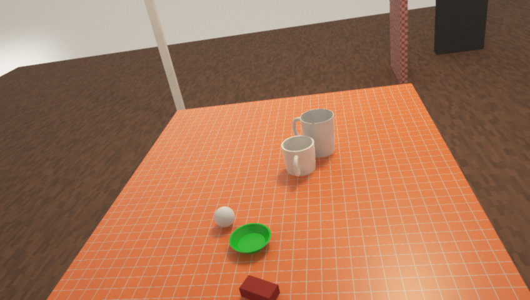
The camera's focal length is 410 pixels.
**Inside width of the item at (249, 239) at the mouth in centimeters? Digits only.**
7.7

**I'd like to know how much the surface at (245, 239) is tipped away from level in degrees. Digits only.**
1

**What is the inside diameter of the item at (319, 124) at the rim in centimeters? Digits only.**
8.3

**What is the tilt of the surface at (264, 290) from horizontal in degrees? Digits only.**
0

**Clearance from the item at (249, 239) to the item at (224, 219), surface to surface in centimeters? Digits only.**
2.8

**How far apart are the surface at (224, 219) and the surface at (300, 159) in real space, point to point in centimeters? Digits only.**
24.2

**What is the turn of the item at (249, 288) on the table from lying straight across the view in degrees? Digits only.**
30

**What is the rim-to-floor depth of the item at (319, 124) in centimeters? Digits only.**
9.6

